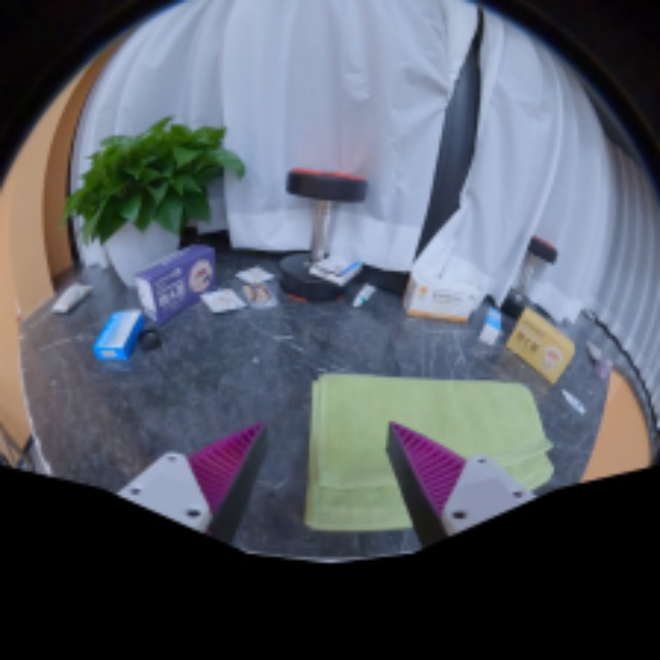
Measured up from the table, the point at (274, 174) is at 25 cm.
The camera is 28 cm above the table.
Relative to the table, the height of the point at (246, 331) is 0 cm.
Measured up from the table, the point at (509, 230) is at 25 cm.
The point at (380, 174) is 28 cm above the table.
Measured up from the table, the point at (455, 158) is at 37 cm.
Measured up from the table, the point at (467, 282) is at 8 cm.
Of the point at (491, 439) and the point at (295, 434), the point at (491, 439) is higher.
